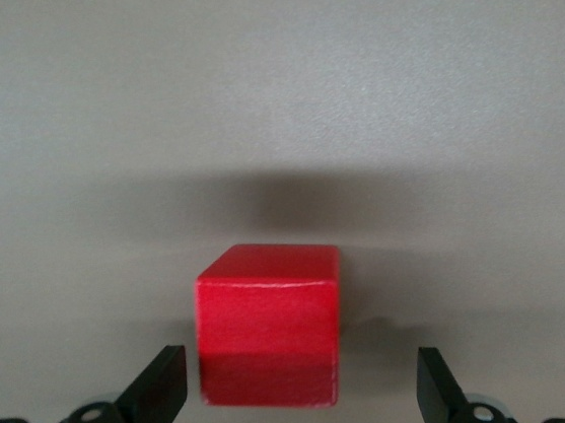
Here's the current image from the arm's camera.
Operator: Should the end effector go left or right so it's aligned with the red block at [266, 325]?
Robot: Left.
